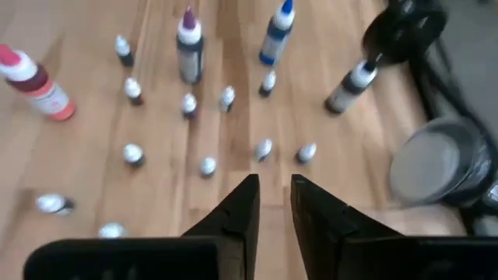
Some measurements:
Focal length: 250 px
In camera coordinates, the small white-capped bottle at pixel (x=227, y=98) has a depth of 34.6 centimeters.
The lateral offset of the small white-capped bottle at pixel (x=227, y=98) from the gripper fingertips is 4.8 centimeters to the left.
